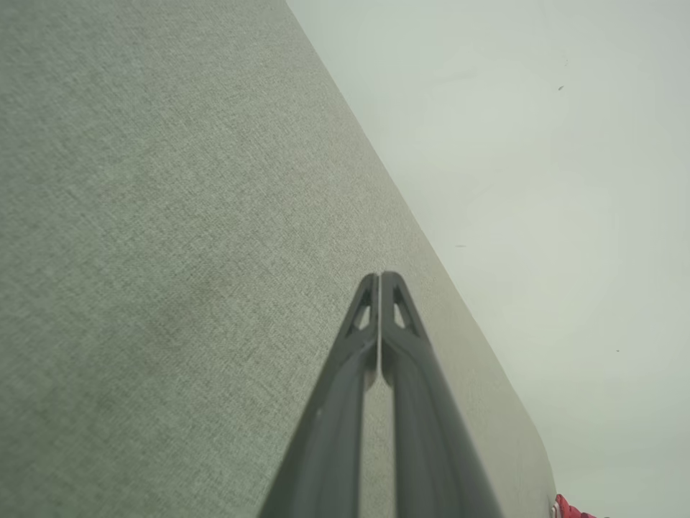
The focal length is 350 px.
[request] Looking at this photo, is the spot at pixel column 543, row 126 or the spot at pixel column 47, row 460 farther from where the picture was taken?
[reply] The spot at pixel column 543, row 126.
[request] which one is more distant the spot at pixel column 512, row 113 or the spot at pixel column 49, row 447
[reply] The spot at pixel column 512, row 113.
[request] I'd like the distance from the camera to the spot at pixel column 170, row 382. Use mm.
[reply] 150 millimeters.
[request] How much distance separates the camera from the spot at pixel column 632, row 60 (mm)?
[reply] 442 millimeters.
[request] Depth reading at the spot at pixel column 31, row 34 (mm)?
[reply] 158 millimeters.
